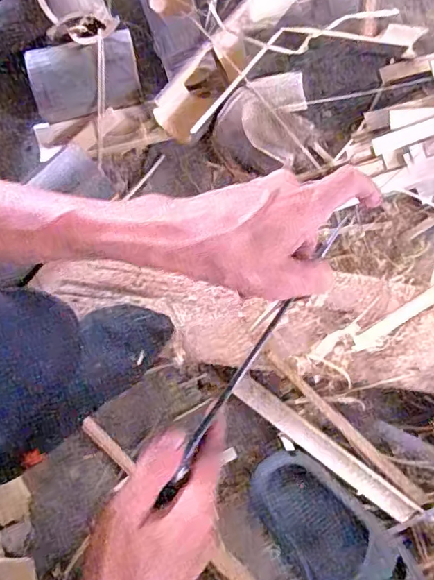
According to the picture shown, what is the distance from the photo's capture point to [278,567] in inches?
22.46

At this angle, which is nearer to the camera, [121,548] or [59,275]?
[121,548]

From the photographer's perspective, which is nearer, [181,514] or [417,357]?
[181,514]

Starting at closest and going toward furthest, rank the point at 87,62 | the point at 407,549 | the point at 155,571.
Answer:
the point at 155,571
the point at 407,549
the point at 87,62

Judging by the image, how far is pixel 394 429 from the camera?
57.9cm

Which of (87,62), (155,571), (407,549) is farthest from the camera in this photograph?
(87,62)

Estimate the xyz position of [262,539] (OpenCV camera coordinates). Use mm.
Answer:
(51, 278, 582)

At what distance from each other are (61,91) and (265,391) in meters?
0.441

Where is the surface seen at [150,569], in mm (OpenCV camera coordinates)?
(-36, 155, 292)

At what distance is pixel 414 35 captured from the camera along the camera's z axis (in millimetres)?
673

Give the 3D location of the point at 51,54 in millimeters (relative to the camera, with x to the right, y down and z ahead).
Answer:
(-199, -284, 637)

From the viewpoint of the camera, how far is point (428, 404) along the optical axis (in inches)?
22.68

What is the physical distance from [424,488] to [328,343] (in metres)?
0.190

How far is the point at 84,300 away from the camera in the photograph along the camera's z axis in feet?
1.931

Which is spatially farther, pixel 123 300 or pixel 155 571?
pixel 123 300

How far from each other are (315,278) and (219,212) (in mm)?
71

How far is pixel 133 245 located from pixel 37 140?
45.2 cm

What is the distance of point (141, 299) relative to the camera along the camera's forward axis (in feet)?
1.931

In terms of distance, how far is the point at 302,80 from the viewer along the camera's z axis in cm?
68.9

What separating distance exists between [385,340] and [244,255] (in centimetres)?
32.3

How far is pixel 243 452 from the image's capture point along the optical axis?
1.977 ft

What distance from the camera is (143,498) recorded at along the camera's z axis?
0.313m

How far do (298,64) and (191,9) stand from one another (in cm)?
15.2
